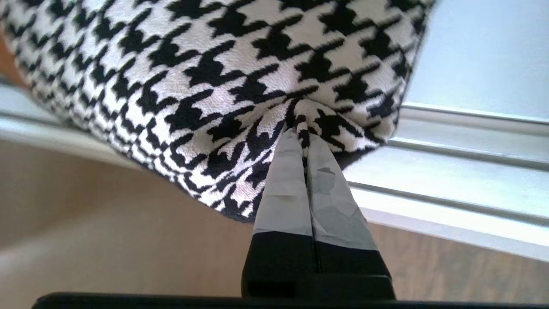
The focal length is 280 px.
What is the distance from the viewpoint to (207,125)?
0.165 meters
